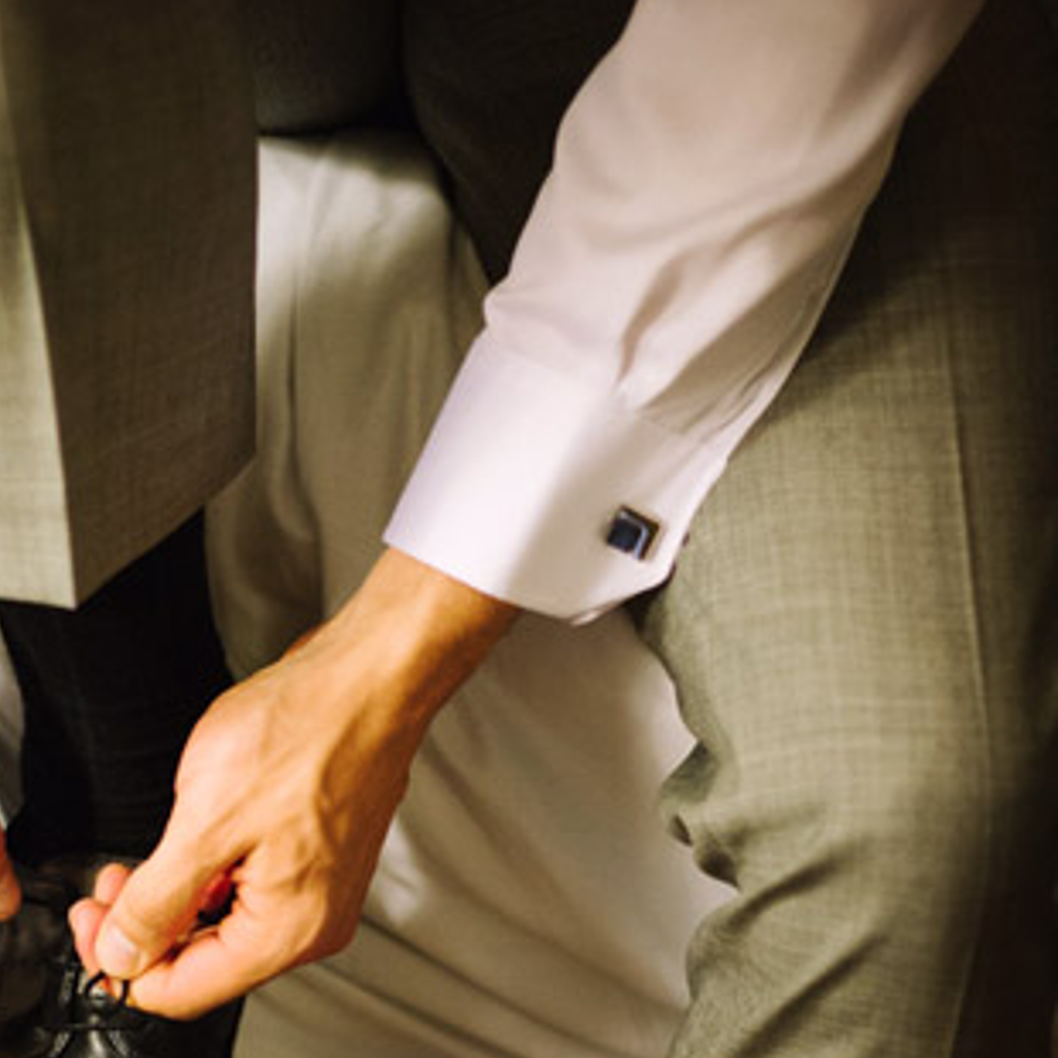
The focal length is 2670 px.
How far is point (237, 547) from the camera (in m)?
0.977
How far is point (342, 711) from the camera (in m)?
0.853
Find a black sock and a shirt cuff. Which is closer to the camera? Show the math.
Black sock: at (110, 701), depth ≈ 93.0 cm
Shirt cuff: at (554, 489), depth ≈ 84.2 cm
Comparison: 84.2 < 93.0
Answer: shirt cuff
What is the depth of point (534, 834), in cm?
97.7
